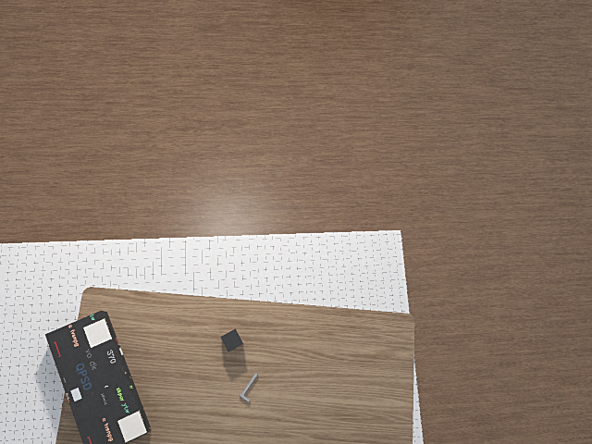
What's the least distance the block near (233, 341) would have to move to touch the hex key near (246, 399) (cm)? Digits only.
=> 6
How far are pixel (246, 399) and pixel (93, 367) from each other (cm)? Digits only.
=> 30
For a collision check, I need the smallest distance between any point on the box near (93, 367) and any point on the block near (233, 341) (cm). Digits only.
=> 19
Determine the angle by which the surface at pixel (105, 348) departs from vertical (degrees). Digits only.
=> 90
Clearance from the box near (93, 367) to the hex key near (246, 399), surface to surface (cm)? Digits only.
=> 18
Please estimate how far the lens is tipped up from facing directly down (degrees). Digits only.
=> 15
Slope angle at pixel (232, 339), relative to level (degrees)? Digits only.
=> 0
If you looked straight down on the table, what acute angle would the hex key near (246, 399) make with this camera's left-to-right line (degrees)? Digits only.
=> 55
